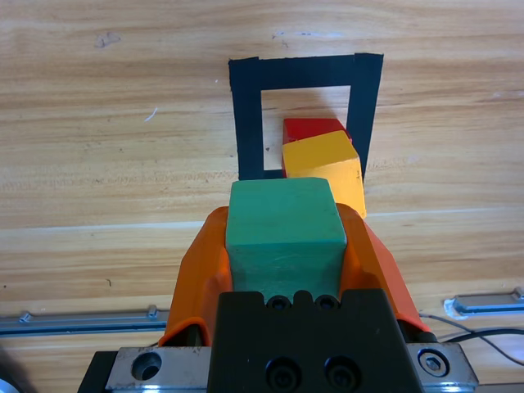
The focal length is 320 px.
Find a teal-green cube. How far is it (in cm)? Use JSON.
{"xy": [284, 232], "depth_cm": 11.0}
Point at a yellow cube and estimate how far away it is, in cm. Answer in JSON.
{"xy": [326, 155], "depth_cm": 17.3}
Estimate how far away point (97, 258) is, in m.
0.301
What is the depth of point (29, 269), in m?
0.307
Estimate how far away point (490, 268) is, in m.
0.322
